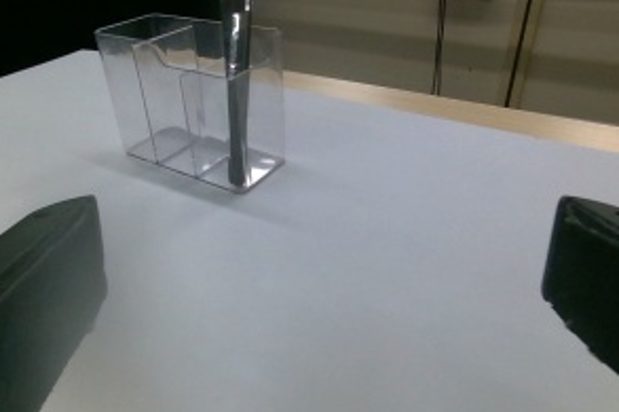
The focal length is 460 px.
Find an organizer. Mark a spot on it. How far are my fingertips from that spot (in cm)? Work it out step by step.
Where the fingertips would meet: at (318, 207), depth ≈ 11.2 cm
Organizer: at (159, 49), depth ≈ 32.9 cm
Ahead = object depth - fingertip depth = 32.9 - 11.2 = 21.7 cm
Right of the fingertips ≈ -9.7 cm
Down from the fingertips ≈ -10.1 cm
Distance = sqrt(ahead^2 + right^2 + down^2) = sqrt(21.7^2 + (-9.7)^2 + (-10.1)^2) = 25.8 cm
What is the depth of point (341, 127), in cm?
40.1
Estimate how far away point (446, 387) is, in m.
0.191
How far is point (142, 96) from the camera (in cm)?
32.7
